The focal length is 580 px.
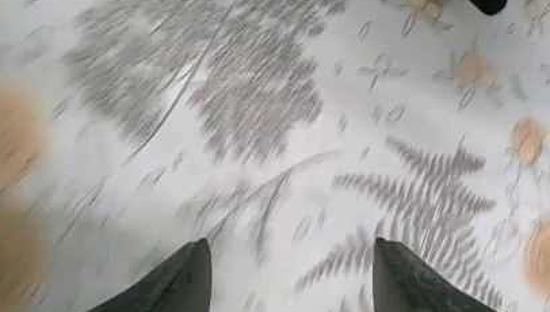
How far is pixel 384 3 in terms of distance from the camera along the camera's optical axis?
9.09 inches

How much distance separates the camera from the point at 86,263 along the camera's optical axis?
197 millimetres

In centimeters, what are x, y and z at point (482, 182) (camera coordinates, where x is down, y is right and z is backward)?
(1.1, 9.0, -24.7)

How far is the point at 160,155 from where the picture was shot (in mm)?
204

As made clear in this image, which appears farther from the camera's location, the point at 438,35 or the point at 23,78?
the point at 438,35

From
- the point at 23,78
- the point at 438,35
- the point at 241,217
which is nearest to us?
the point at 23,78

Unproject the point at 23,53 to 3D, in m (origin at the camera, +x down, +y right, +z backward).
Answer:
(-0.032, -0.080, -0.190)

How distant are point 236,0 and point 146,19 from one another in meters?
0.033

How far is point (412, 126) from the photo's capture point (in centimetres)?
23.6

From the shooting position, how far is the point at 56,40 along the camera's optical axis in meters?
0.193

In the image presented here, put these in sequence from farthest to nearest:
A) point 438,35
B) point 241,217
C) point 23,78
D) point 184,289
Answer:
point 438,35, point 241,217, point 23,78, point 184,289

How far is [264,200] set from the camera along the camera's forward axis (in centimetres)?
21.6

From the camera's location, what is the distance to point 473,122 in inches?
9.66

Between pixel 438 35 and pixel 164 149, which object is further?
pixel 438 35

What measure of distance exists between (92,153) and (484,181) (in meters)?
0.160

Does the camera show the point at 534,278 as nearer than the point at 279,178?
No

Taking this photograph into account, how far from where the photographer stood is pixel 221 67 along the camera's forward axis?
8.29 inches

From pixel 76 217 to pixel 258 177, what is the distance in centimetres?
6.4

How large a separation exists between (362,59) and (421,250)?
8.2 cm

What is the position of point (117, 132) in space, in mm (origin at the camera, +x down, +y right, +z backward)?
(-8, -53, -200)

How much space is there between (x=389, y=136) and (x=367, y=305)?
6.9 centimetres

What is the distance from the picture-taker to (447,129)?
24.1cm

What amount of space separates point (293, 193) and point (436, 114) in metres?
0.071
